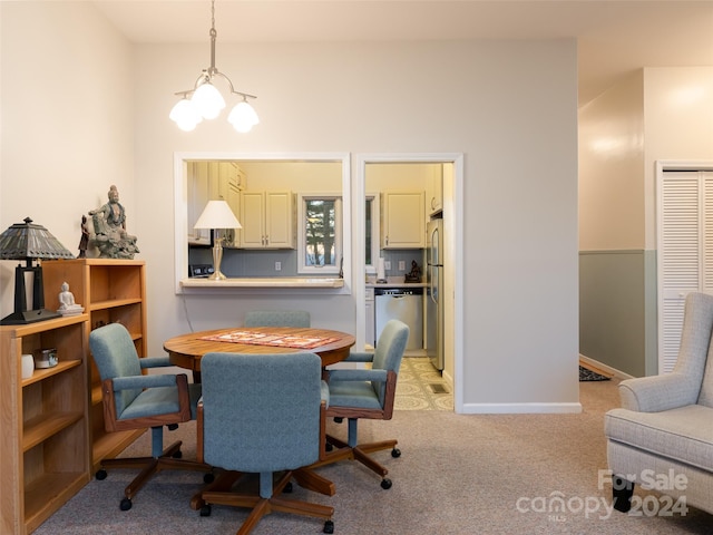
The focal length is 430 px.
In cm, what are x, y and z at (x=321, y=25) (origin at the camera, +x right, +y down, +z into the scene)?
(-25, -176, 314)

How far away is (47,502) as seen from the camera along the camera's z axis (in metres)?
2.04

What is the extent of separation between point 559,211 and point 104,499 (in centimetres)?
346

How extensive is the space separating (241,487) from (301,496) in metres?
0.33

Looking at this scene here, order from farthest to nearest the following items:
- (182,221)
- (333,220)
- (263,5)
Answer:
(333,220) > (182,221) > (263,5)

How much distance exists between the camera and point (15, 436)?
1809 mm

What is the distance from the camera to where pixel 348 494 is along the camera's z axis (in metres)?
2.20

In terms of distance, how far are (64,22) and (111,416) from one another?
2285 mm

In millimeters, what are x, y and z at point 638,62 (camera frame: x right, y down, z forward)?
(2482, -1796, 3805)

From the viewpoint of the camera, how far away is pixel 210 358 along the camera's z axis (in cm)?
165

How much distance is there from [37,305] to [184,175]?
1.65 meters

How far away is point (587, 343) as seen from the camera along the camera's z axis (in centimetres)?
513

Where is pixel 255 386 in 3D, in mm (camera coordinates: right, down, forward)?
(-384, 452, 1648)

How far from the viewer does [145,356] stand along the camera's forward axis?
118 inches

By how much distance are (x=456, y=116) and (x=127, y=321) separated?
2.84m

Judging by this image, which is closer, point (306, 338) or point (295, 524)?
point (295, 524)

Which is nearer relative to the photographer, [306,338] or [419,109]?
[306,338]

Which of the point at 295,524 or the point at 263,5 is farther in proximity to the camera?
the point at 263,5

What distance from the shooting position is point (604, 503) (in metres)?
2.13

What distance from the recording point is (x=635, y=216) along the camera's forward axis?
4.12 metres

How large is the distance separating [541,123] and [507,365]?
1.90 m

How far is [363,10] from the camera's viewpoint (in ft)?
9.70

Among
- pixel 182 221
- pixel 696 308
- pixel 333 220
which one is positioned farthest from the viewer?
pixel 333 220
